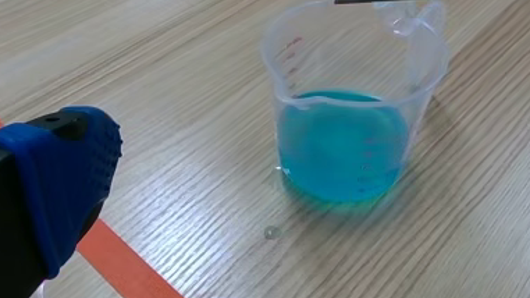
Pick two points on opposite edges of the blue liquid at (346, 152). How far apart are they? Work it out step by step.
Physical size ≈ 6.7 cm
Opposite edges: (280, 152), (404, 152)
Size in pixels = 404 − 280 = 124 px
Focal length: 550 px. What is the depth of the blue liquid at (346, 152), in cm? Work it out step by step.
Distance from the camera = focal length × physical size ÷ size in pixels = 550 × 6.7 ÷ 124 = 29.7 cm
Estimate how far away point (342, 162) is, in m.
0.284
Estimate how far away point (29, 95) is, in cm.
37.8
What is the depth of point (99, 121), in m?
0.101
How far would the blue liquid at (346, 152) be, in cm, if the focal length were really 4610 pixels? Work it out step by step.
Distance from the camera = focal length × physical size ÷ size in pixels = 4610 × 6.7 ÷ 124 = 249.1 cm
